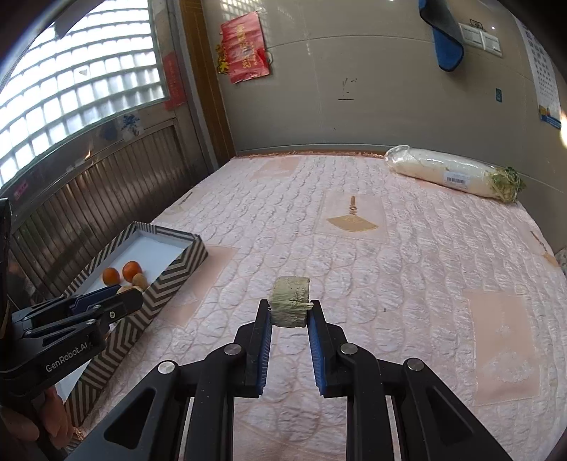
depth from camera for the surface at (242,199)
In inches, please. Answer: About 17 in from the camera.
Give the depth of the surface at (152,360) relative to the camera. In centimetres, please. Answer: Depth: 18 cm.
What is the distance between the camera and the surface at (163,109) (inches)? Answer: The camera is 20 in from the surface at (163,109).
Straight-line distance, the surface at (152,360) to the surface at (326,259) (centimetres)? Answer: Roughly 23 cm.
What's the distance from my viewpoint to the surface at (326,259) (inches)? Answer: The surface at (326,259) sits about 10 in away.
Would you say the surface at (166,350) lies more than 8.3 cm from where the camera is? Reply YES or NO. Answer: YES.
